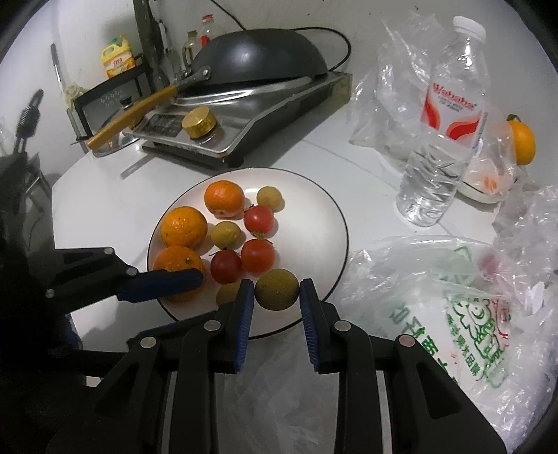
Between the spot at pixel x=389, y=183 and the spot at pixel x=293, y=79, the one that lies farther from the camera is the spot at pixel x=293, y=79.
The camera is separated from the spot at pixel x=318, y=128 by 14.0 inches.
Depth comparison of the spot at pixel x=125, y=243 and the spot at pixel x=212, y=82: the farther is the spot at pixel x=212, y=82.
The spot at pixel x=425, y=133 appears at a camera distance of 5.7 inches.
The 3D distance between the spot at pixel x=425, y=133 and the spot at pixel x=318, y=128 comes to 9.4 inches.
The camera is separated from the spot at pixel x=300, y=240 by 7.7 inches.
